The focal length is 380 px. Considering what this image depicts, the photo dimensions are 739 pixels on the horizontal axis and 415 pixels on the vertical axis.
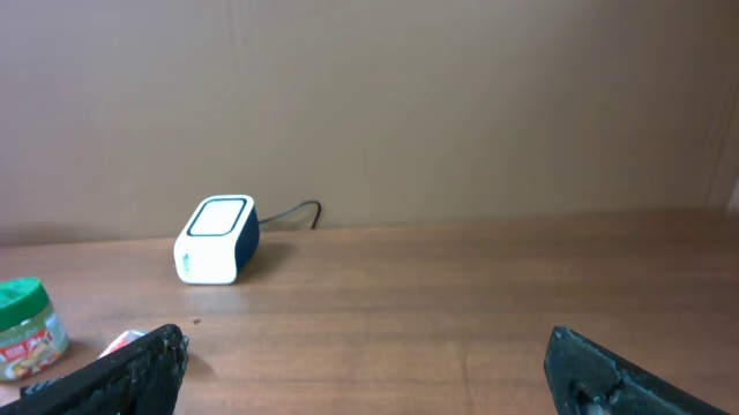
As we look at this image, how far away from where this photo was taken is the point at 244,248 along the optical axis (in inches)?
21.04

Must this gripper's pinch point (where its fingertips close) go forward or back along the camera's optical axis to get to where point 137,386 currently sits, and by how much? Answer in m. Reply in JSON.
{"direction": "back", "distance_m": 0.018}

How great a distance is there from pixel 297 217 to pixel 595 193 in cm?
50.8

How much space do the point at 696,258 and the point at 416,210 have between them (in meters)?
0.386

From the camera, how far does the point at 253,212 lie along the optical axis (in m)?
0.560

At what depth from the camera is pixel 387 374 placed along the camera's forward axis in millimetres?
347

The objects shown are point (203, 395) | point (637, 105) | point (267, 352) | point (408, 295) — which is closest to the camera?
point (203, 395)

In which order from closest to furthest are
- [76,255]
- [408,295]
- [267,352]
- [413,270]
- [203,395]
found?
1. [203,395]
2. [267,352]
3. [408,295]
4. [413,270]
5. [76,255]

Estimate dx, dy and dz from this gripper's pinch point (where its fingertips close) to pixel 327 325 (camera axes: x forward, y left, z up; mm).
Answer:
(323, 43, -98)

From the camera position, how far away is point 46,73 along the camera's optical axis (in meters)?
0.580

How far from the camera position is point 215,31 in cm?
54.8

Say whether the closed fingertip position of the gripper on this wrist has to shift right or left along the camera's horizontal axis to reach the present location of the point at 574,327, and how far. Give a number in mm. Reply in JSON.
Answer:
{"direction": "right", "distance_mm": 215}

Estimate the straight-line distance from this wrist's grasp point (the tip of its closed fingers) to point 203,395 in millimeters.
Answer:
318

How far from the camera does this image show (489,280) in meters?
0.475

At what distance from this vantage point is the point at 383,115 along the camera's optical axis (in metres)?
0.588

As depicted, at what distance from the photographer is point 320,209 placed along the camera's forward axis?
653 mm

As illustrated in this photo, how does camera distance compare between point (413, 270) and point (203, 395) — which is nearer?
point (203, 395)

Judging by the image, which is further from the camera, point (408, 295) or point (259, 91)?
point (259, 91)

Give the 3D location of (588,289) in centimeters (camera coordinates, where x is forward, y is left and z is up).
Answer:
(44.1, -26.4, -9.9)

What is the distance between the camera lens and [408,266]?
1.705 feet

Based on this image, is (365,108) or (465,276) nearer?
(465,276)

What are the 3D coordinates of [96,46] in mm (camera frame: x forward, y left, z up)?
(562, 408, 243)

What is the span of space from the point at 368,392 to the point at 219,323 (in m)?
0.206

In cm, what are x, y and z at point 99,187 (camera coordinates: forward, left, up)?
(65.1, 46.6, 3.4)

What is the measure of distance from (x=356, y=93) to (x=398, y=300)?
0.317 metres

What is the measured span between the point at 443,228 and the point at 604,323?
0.279m

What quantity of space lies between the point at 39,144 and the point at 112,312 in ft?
1.196
